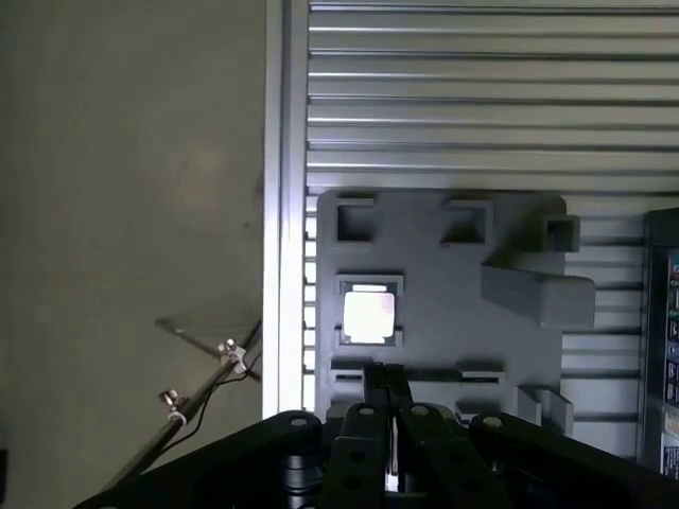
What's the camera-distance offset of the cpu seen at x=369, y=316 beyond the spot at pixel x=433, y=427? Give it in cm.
25.0cm behind.
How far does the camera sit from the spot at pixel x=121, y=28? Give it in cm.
Looks like 119.2cm.
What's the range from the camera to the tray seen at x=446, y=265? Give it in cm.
36.0cm, roughly.
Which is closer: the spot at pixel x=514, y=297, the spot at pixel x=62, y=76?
Closer: the spot at pixel x=514, y=297
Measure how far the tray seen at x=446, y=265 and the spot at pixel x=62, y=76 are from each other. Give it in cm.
roughly 134.3cm
